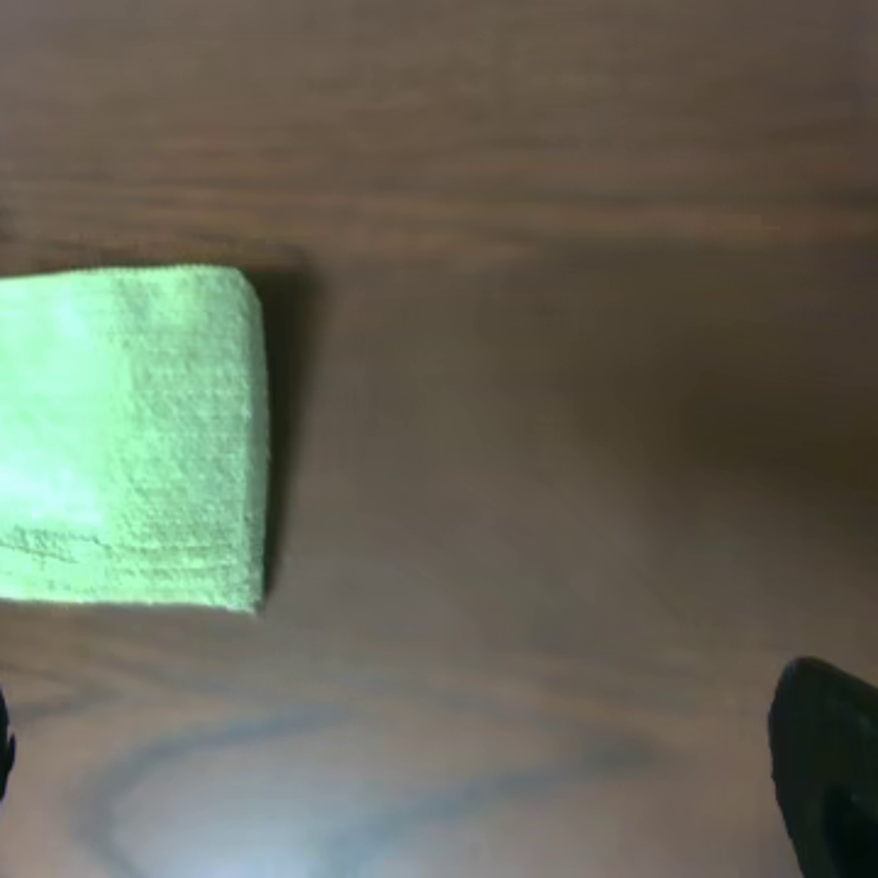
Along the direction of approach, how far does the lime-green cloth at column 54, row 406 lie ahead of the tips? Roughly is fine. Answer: 0.19 m
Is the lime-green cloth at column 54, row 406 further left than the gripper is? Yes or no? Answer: yes
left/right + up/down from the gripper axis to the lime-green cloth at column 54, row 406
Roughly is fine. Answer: 0.12 m left and 0.04 m down
